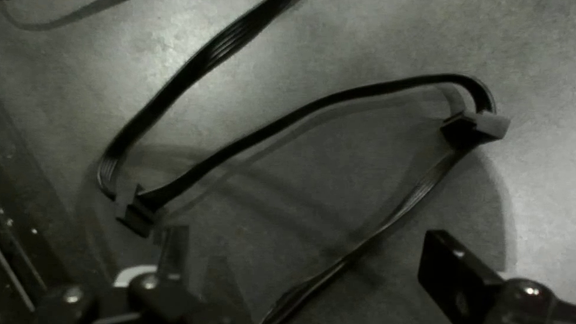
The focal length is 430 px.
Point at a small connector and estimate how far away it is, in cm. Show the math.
Position in the image: (471, 129)
Edges: (444, 136), (506, 118)
Apparent size = √((506 − 444)² + (136 − 118)²) = 65 px
Actual size ≈ 2.4 cm
Depth = focal length × actual size ÷ apparent size = 430 × 2.4 ÷ 65 = 15.9 cm
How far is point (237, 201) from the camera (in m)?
0.196
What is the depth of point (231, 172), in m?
0.196
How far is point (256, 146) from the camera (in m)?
0.195
